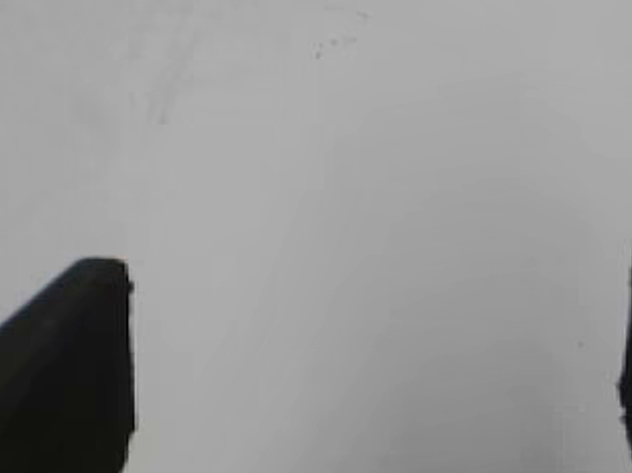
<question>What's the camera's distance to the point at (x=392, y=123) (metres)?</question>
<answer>0.427 metres or so.</answer>
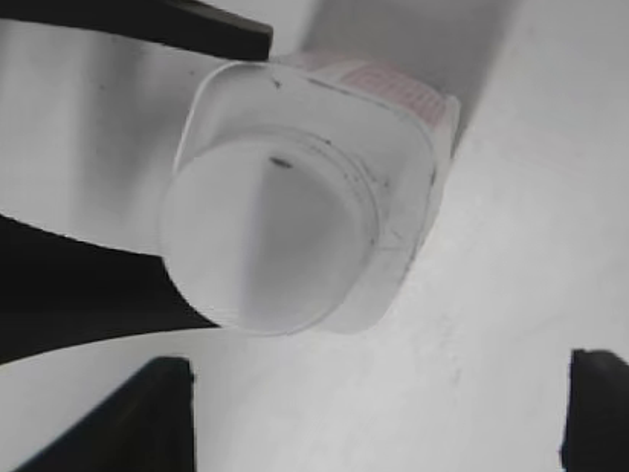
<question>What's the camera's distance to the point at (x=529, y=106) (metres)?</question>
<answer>0.237 metres or so.</answer>
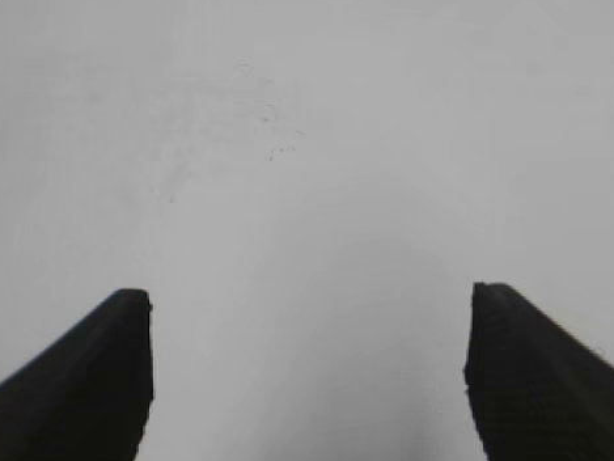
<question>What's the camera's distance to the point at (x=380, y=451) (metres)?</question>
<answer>0.342 metres or so.</answer>
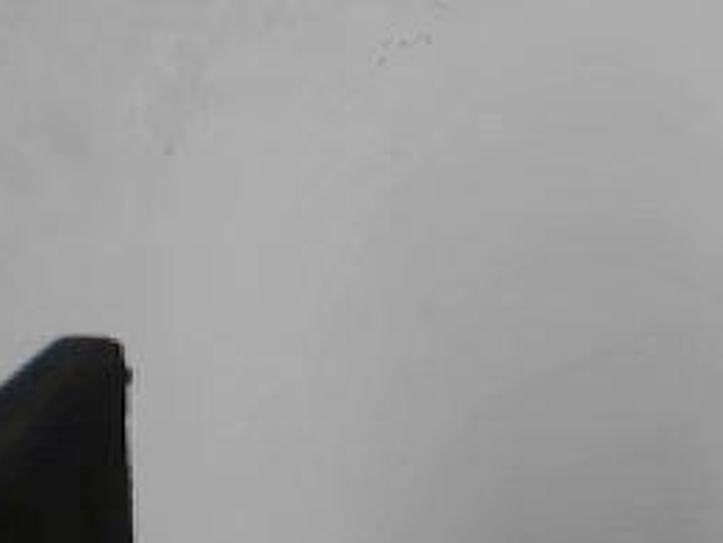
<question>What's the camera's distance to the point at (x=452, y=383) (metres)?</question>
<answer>0.386 metres or so.</answer>
